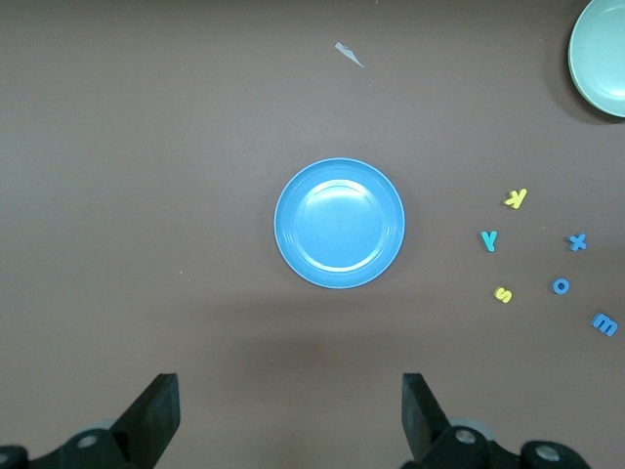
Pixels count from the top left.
(1) Which way should the end effector shift to line up with the blue plate seen at (339, 222), left or right?
Solution: right
(2) How far should the fingers shift up or down, in the wrist frame, to be in line with the blue plate seen at (339, 222) (millimetres)?
Solution: up: 50 millimetres
(3) If the end effector travels 200 millimetres straight along where it's pointed, does it stop short of the blue plate seen at (339, 222)?
Solution: yes
